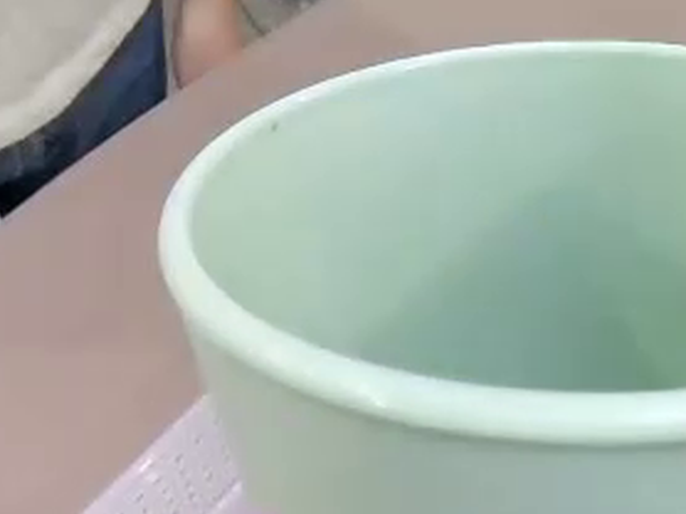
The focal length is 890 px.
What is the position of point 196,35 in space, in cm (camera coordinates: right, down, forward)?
(-11.7, -16.9, 67.1)

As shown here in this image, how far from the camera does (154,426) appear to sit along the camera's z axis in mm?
453

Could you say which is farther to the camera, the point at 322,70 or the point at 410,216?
the point at 322,70

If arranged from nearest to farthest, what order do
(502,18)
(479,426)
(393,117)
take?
(479,426), (393,117), (502,18)

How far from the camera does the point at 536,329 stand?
13.1 centimetres

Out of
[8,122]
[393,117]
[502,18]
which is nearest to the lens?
[393,117]

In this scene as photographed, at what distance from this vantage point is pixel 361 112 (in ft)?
0.367

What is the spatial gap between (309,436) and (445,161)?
6.1 centimetres

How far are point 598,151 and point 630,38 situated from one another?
0.609 metres

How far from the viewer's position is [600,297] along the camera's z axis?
0.127 metres

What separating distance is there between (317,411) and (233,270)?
0.036 metres

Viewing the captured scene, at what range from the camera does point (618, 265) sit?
124 millimetres

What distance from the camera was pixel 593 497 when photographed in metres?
0.057

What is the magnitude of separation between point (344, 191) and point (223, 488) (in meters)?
0.335

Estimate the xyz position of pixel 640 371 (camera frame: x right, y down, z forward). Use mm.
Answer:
(45, 17, 129)

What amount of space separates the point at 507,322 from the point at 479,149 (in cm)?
2.7

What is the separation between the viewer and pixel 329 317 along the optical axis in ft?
0.376

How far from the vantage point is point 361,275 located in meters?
0.117

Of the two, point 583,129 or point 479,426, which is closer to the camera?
point 479,426

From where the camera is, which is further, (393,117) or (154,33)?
(154,33)

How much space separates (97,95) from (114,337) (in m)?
0.230

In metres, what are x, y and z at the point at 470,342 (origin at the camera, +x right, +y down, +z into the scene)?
(0.019, 0.013, 0.130)

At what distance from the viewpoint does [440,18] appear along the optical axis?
668mm
